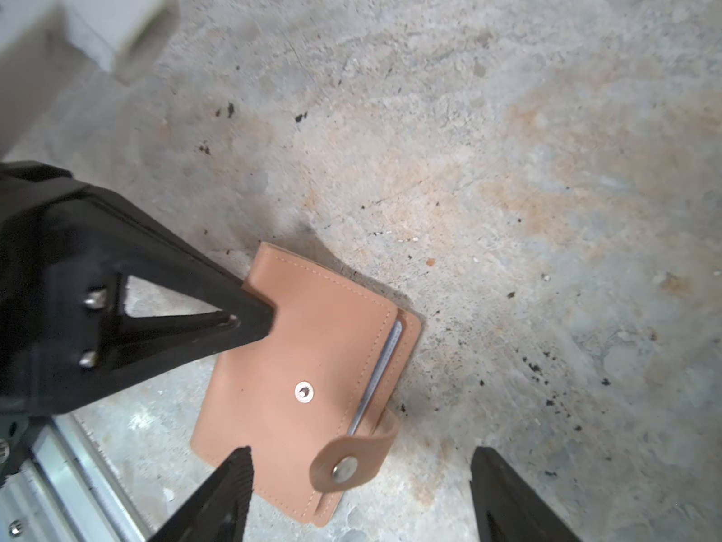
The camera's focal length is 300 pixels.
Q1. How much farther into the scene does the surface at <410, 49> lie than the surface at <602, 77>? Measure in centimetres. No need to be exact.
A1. 3 cm

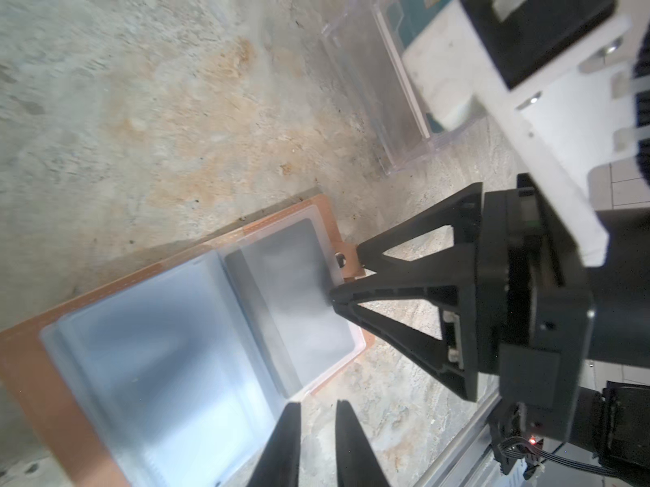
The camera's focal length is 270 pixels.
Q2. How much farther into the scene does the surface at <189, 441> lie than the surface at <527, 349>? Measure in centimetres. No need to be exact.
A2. 3 cm

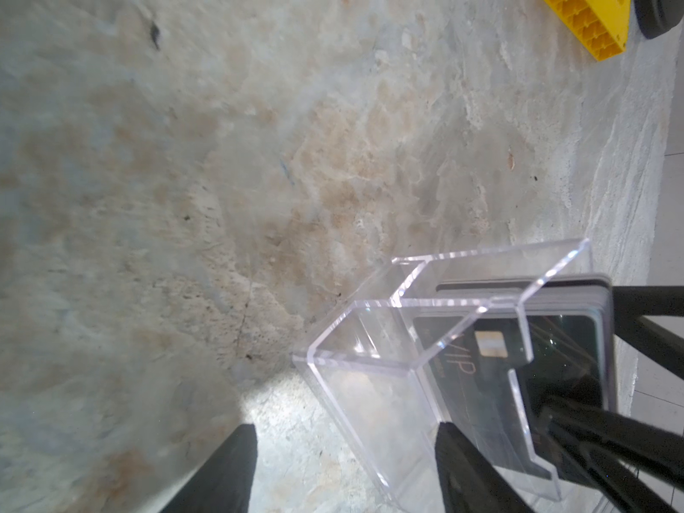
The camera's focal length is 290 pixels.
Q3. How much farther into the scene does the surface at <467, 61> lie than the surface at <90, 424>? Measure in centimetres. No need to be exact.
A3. 7 cm

